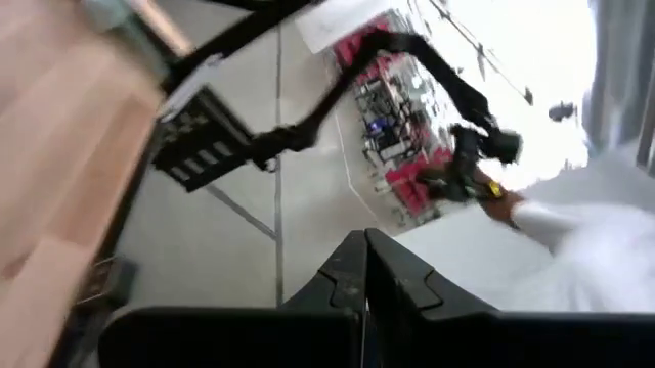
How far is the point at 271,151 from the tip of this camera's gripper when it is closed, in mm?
680

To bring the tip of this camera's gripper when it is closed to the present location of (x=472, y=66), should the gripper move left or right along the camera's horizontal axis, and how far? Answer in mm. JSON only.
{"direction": "right", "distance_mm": 1484}

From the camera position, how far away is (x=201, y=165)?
0.766 meters

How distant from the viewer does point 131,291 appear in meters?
0.325

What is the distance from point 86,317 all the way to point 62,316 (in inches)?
0.80

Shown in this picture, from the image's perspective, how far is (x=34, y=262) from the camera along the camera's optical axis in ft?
1.006

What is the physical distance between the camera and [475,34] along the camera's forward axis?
3.425 metres

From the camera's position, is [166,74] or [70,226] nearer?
[70,226]

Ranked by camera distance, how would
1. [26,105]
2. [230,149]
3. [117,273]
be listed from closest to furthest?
[117,273]
[26,105]
[230,149]

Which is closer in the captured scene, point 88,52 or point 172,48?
point 88,52

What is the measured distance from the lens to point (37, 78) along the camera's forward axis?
384 mm

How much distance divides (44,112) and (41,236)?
15.0cm

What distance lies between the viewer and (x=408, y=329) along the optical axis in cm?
6.3

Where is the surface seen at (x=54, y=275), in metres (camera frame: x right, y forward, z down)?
(-0.267, 0.318, 0.085)

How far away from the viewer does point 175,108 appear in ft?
1.896

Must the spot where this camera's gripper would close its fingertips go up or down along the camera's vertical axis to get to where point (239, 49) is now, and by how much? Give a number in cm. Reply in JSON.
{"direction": "up", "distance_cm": 25.7}

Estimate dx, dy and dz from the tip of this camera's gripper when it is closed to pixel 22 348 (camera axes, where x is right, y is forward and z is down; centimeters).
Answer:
(-26.7, 16.5, 11.5)

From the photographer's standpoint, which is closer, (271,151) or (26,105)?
(26,105)

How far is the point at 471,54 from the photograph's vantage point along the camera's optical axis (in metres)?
3.463

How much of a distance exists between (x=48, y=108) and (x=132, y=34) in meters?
0.231

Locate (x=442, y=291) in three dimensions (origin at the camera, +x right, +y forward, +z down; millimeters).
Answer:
(22, 64, 20)

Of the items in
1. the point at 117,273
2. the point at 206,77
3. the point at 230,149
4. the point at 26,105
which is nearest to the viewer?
the point at 117,273

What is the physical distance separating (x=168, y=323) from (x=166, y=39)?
27.63 inches

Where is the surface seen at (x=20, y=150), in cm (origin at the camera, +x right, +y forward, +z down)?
(-31.6, 33.5, -3.8)

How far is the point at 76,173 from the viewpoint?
0.380 meters

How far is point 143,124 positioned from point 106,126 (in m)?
0.071

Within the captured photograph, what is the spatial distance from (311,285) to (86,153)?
451 millimetres
